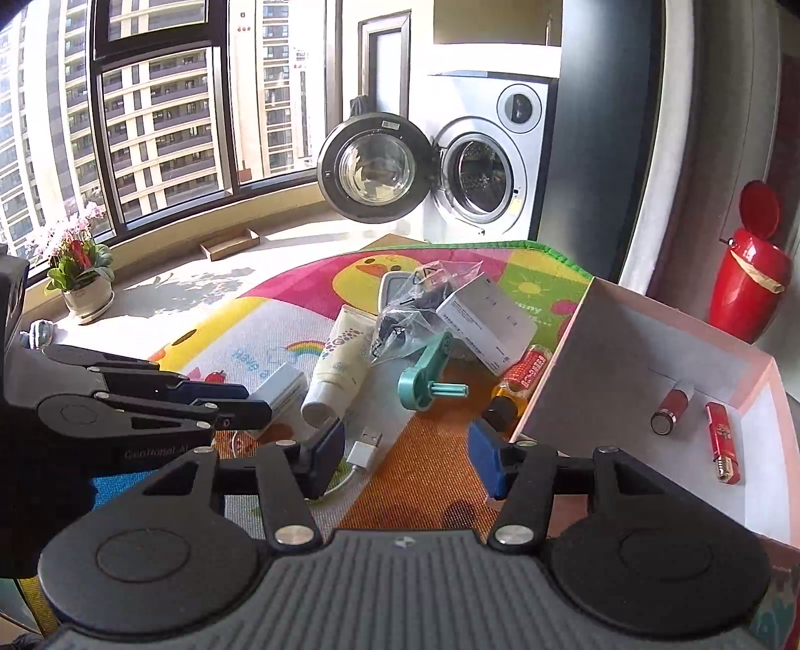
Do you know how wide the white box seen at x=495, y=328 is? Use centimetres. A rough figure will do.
Approx. 7 cm
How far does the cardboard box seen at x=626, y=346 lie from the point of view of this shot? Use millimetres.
Approx. 298 mm
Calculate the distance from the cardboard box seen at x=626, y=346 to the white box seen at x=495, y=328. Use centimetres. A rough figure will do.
Approx. 14 cm
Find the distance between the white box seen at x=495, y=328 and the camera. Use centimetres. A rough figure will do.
Approx. 28 cm
